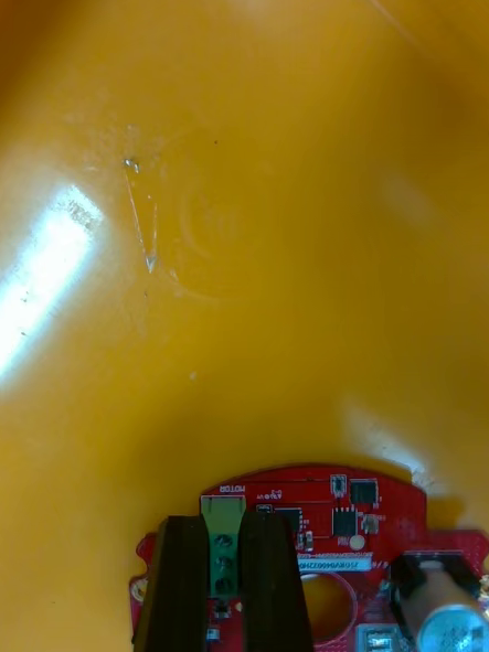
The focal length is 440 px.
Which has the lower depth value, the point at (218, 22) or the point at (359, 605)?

The point at (218, 22).

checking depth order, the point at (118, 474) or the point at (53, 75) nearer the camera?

The point at (53, 75).

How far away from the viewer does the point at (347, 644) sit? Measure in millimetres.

~111 mm.

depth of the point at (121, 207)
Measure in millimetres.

~87 mm.

